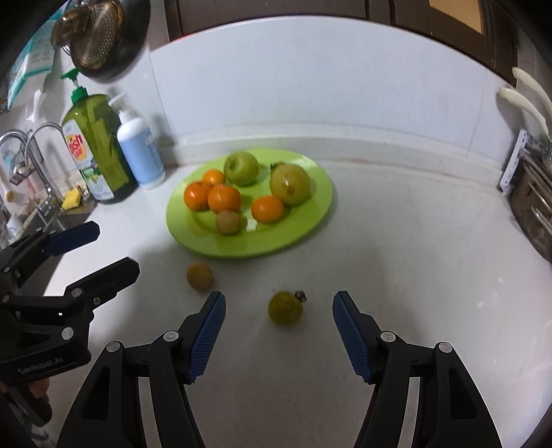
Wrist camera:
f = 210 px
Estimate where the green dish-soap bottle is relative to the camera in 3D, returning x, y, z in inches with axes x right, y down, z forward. (-11.7, -5.1, 10.7)
